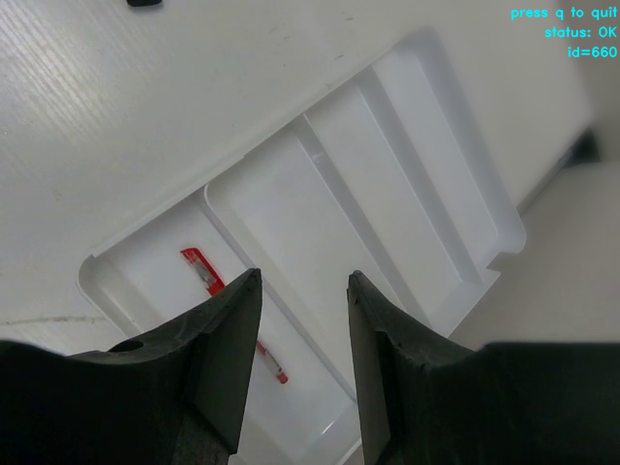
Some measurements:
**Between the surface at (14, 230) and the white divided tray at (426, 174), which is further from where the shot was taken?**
white divided tray at (426, 174)

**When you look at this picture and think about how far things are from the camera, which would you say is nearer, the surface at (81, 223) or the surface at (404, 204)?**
surface at (81, 223)

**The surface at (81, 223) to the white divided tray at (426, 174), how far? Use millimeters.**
291

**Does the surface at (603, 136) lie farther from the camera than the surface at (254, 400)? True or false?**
true

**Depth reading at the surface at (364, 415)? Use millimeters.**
97

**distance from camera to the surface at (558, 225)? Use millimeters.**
495

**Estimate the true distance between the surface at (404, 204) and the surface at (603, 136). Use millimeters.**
373

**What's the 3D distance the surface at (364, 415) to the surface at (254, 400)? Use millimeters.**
264

